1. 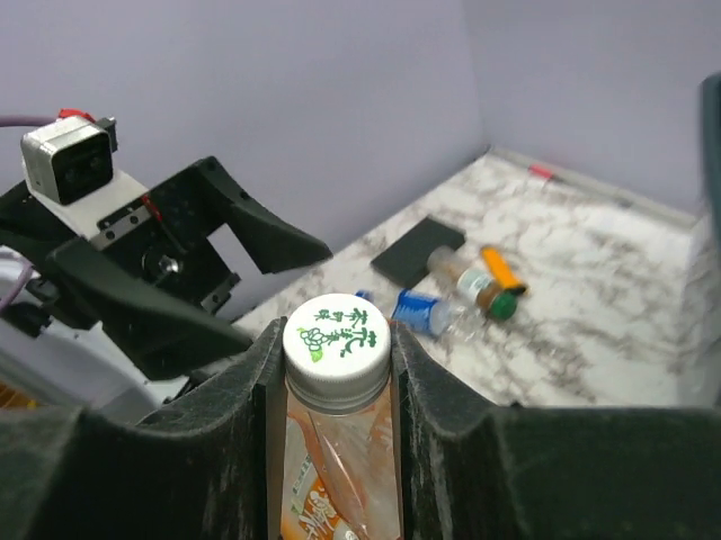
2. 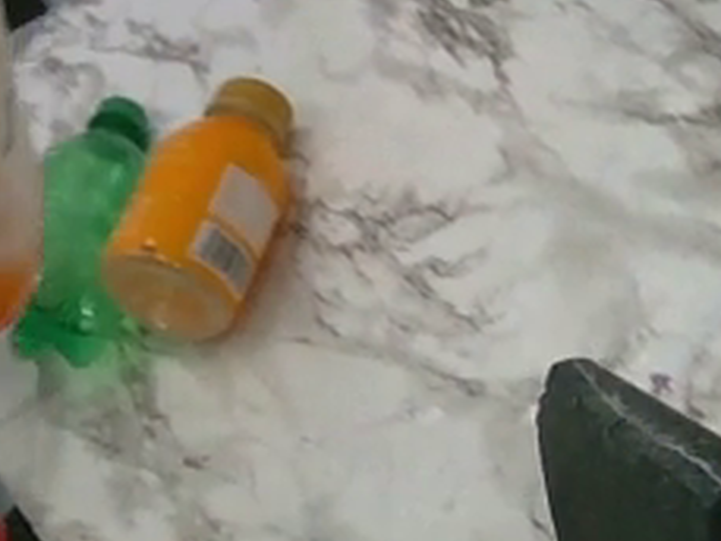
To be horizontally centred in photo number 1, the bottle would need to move left.
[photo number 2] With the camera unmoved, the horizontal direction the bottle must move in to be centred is right.
